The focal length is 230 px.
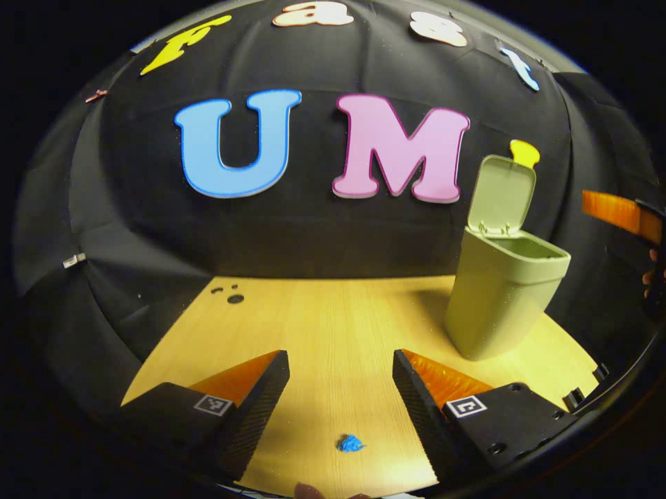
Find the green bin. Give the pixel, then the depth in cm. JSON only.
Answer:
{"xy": [503, 298], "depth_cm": 28.6}

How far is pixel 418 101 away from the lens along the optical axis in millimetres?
389

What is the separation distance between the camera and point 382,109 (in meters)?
0.401

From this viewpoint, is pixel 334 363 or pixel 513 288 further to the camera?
pixel 334 363

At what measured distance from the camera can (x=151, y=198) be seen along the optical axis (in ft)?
1.506

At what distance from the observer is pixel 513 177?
0.345 metres

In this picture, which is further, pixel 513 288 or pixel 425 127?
pixel 425 127

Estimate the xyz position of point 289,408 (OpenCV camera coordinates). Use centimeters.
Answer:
(-7.6, 30.7, 28.1)

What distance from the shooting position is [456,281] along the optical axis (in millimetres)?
445

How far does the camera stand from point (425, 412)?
6.5 cm

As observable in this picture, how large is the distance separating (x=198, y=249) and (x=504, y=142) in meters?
0.971

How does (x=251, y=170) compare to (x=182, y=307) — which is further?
(x=182, y=307)

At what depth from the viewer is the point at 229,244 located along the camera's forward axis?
1.977 feet

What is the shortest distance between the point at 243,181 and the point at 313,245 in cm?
27.2

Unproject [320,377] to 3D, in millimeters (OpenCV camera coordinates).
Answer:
(-26, 274, 355)

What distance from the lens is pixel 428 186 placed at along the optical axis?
497 millimetres

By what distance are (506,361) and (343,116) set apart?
727 mm

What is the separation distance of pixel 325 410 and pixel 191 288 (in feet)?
2.151
